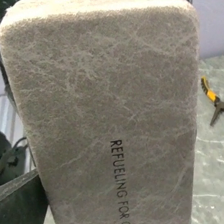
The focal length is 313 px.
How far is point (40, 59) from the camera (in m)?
0.099
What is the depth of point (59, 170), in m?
0.123
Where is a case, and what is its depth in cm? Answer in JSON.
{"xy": [108, 137], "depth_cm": 11.9}
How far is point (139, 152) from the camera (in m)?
0.126
